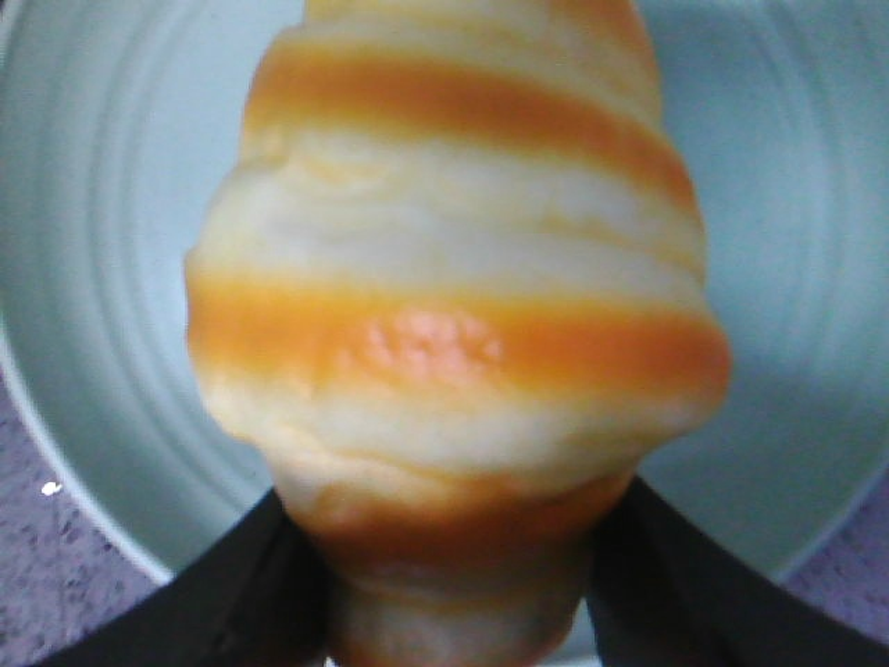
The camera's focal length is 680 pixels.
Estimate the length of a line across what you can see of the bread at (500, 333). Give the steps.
Actual size ≈ 6.6 cm
Opposite edges: (189, 333), (723, 333)
Size in pixels = 723 - 189 = 534 px
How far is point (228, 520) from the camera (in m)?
0.157
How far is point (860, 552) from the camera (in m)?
0.170
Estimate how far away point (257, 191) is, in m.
0.078
